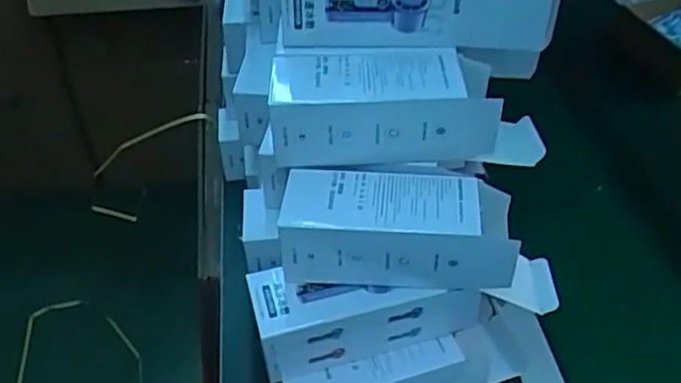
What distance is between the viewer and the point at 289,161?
1.900 ft

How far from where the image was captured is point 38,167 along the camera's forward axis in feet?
6.58

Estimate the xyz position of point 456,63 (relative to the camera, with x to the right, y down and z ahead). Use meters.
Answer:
(0.103, -0.114, 0.588)

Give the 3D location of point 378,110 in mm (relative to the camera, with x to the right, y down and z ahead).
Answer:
(31, -66, 542)

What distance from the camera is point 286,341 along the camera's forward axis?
21.78 inches

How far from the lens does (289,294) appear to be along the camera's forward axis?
57.5 centimetres

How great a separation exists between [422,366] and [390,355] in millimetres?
31

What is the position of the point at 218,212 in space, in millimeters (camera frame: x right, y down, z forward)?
(-153, 26, 829)

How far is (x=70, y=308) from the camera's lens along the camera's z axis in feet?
5.47

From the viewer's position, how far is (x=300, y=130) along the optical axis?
0.55m

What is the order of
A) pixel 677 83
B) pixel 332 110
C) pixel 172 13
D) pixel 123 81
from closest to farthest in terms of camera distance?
pixel 332 110, pixel 677 83, pixel 172 13, pixel 123 81

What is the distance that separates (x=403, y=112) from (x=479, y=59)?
0.326ft

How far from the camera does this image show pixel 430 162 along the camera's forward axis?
0.58m

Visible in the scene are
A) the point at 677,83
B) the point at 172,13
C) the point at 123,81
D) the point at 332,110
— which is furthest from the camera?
the point at 123,81

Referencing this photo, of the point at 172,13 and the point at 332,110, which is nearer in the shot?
the point at 332,110

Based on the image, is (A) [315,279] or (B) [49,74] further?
(B) [49,74]

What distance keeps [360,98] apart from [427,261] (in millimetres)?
143

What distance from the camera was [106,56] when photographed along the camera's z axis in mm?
1615

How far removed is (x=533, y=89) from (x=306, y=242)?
1.459ft

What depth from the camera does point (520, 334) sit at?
2.276ft

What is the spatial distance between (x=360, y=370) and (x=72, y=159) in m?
1.60

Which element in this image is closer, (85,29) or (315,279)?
(315,279)

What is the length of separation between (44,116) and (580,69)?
1.50 m
